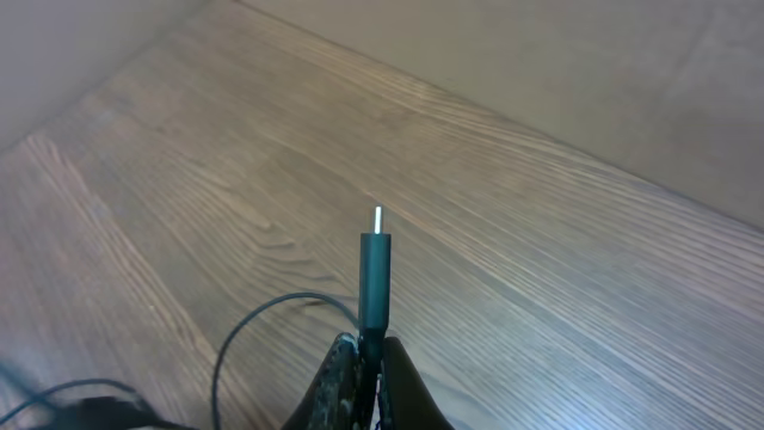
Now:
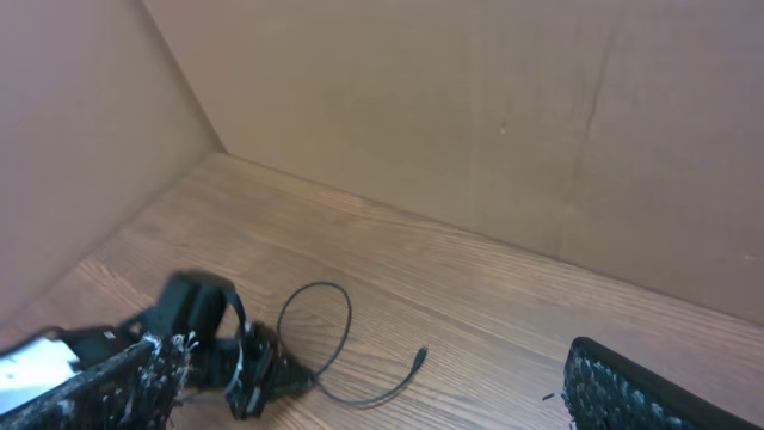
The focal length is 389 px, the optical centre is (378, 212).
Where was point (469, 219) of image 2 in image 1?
[633, 146]
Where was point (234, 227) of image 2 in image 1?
[230, 111]
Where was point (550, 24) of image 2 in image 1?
out of view
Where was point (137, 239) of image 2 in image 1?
[102, 113]
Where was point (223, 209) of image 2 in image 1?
[220, 82]
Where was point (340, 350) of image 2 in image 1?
hidden
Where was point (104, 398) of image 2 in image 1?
on the gripper
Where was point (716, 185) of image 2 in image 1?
out of view
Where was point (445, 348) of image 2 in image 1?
[560, 388]
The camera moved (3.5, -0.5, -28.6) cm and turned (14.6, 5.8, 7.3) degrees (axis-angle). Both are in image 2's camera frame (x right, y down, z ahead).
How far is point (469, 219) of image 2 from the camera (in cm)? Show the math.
Match in image 1: (633, 146)
Lens distortion: small
Without the rotation = (633, 146) rotated by (-14.6, -5.8, -7.3) degrees = (572, 219)
Parallax in x = 572 - 469 = 103 px
Pixels from centre = 572 - 378 = 194 px
Depth = (focal length × move right - pixels from centre × move ahead) / parallax = (389 × 3.5 - 194 × (-28.6)) / 103 = (1361.5 - (-5548.4)) / 103 = 6909.9 / 103 = 67.1 cm
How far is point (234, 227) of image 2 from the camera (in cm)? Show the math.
Match in image 1: (230, 111)
Lens distortion: small
Without the rotation = (230, 111) rotated by (-14.6, -5.8, -7.3) degrees = (182, 232)
Parallax in x = 182 - 234 = -52 px
Pixels from centre = 182 - 378 = -196 px
Depth = (focal length × move right - pixels from centre × move ahead) / parallax = (389 × 3.5 - (-196) × (-28.6)) / (-52) = (1361.5 - 5605.6) / (-52) = -4244.1 / (-52) = 81.6 cm
